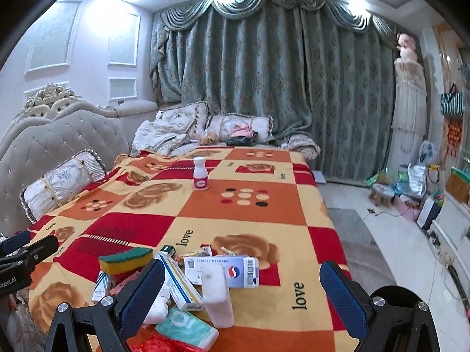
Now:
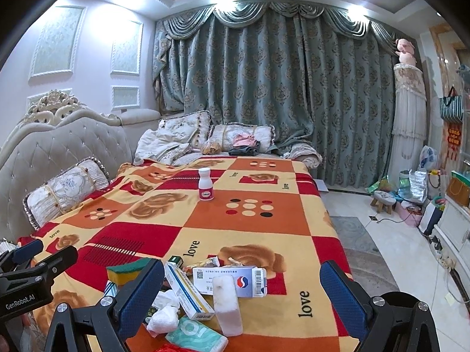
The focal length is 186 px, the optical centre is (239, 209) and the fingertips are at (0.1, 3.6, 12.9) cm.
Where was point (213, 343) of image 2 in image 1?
[202, 335]
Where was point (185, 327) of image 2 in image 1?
[174, 318]
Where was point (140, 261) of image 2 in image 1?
[132, 251]
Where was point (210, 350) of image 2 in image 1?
[199, 342]
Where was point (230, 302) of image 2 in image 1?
[219, 292]
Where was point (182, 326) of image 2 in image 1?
[172, 317]
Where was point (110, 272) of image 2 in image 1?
[101, 262]
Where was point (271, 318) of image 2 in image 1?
[263, 310]
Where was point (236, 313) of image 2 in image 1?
[226, 304]
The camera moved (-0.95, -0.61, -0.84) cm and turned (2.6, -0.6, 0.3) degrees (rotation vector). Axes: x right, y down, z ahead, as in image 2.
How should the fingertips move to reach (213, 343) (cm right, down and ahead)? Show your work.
Match in image 1: (202, 335)
Lens distortion: too large to triangulate
Estimated depth ≈ 19.0 cm
Right of the camera ≈ -3.3 cm
Down from the camera ≈ 17.1 cm
From the fingertips = (right, down, depth) - fingertips = (-3.3, 17.1, 19.0) - (0.1, 3.6, 12.9) = (-3.4, 13.5, 6.1) cm
Would the fingertips close on that exact spot? no
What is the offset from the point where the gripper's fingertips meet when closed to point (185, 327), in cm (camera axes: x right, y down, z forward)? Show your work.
Match in image 1: (174, 318)
Lens distortion: too large to triangulate
Estimated depth ≈ 20.9 cm
Right of the camera ≈ -7.4 cm
Down from the camera ≈ 16.1 cm
From the fingertips = (right, down, depth) - fingertips = (-7.4, 16.1, 20.9) - (0.1, 3.6, 12.9) = (-7.5, 12.5, 8.0) cm
Would the fingertips close on that exact spot? no
